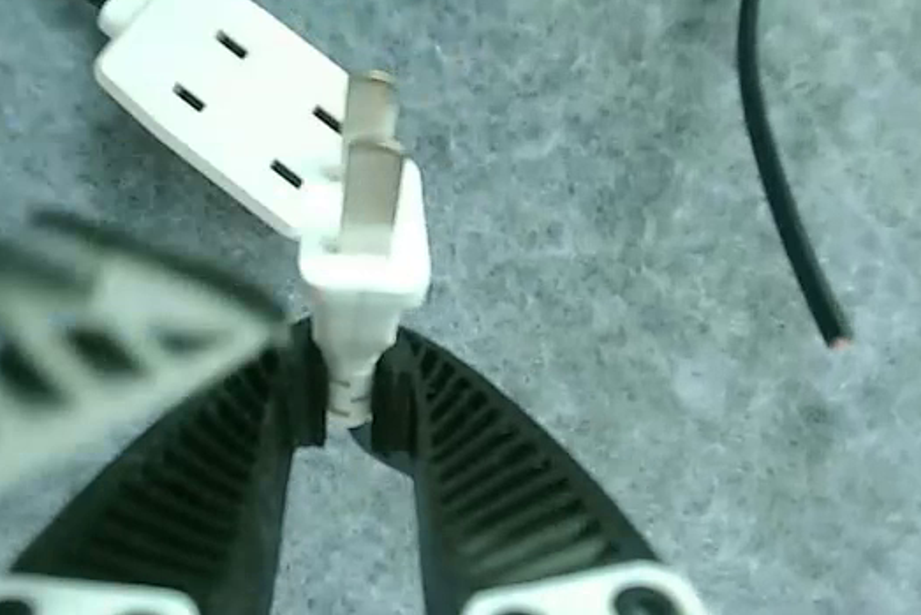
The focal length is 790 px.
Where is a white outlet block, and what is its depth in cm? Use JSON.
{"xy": [219, 94], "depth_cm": 13.8}
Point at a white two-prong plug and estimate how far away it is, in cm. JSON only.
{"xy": [365, 238], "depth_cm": 10.3}
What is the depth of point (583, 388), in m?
0.162
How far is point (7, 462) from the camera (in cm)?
15.3
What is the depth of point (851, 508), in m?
0.165
